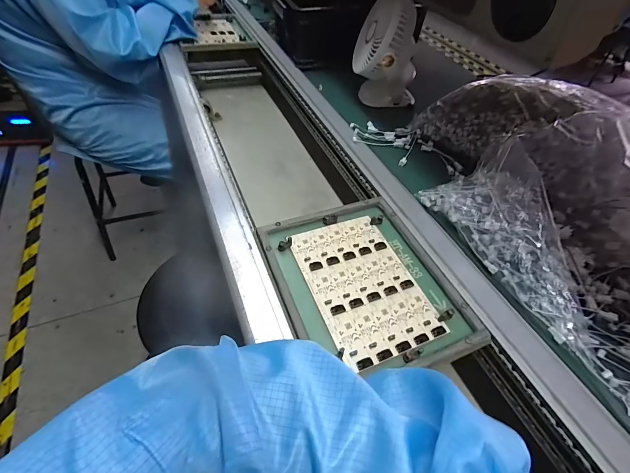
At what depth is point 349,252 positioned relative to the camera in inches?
16.49

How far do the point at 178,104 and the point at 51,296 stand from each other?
39.02 inches

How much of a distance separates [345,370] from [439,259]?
0.754ft

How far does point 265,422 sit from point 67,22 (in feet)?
2.894

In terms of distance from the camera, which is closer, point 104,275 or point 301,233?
point 301,233

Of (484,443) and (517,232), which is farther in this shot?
(517,232)

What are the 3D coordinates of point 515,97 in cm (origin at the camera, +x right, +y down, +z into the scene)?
(33.6, -23.3, 52.6)

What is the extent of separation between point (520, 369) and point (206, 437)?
12.55 inches

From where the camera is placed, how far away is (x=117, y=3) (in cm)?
81.7

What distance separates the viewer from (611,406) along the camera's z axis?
0.312m

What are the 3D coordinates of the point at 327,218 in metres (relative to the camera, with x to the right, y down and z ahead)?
(0.018, -0.026, 0.451)

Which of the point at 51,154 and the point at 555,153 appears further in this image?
the point at 51,154

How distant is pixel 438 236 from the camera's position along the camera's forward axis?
0.440 metres

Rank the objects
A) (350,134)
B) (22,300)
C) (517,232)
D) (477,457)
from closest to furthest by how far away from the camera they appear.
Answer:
(477,457), (517,232), (350,134), (22,300)

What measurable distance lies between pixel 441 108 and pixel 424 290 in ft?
1.171

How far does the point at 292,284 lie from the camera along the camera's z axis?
14.96 inches

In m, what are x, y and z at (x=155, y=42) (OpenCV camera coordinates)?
(-0.377, -0.460, 0.742)

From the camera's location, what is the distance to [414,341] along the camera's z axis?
0.348m

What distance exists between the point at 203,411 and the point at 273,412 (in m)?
0.050

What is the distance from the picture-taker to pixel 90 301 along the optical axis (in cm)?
115.1

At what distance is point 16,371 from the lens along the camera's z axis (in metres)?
0.970

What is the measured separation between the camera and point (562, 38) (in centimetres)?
45.8

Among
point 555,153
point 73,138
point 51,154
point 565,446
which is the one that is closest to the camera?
point 565,446
